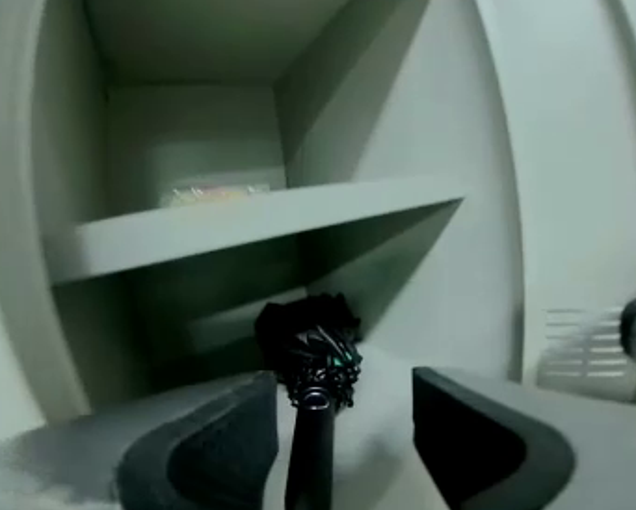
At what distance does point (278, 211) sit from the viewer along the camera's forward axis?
127mm

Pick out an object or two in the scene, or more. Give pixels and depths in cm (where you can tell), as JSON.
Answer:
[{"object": "umbrella", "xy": [307, 481]}, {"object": "locker", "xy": [15, 120]}, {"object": "shelf", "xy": [253, 229], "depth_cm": 12.2}]

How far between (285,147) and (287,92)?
0.317 ft

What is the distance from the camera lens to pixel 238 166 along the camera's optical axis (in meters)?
0.453

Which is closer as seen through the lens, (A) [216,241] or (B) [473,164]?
(A) [216,241]

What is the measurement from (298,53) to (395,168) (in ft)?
0.827

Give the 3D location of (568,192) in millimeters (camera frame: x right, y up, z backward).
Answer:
(170, 39, -147)

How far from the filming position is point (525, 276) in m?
0.178

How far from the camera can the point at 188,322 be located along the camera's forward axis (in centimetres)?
43.6

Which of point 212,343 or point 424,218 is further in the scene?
point 212,343

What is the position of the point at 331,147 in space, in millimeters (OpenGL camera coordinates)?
(18, 141, -353)

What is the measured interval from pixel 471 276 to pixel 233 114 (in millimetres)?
434

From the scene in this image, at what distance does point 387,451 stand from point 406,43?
0.358m

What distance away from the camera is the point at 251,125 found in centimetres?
45.3

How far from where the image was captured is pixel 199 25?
24.6 cm

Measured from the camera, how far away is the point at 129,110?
0.350m

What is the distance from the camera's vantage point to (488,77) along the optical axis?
6.10 inches

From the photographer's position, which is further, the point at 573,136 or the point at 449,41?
the point at 449,41
